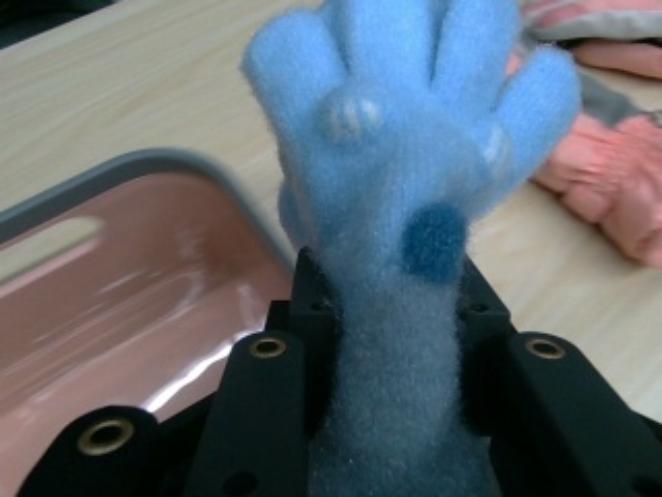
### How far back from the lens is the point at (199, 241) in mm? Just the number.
225

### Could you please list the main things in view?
In view are a blue knitted glove, a black gripper, a pink container with a grey rim, some pink and grey fabric, and a light wood-look surface.

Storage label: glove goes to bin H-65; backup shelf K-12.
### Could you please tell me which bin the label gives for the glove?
The label gives bin H-65 for the glove.

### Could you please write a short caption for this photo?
A black gripper holds a fuzzy blue glove above a light wooden surface.

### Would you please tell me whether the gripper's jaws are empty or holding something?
The gripper's jaws are holding something between them.

